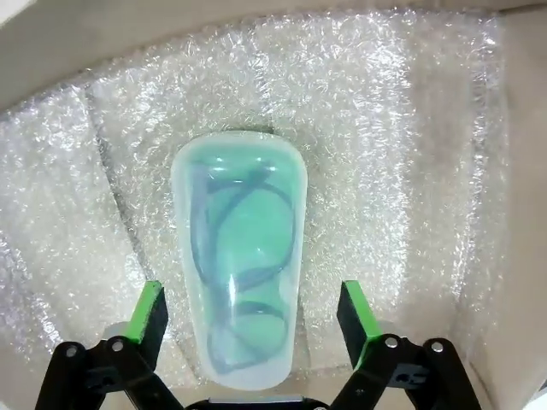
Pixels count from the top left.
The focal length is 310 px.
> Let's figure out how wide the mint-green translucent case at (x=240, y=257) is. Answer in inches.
The estimated width of the mint-green translucent case at (x=240, y=257) is 2.5 in.
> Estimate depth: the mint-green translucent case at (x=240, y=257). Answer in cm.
From where the picture was taken, the mint-green translucent case at (x=240, y=257) is about 15.2 cm away.
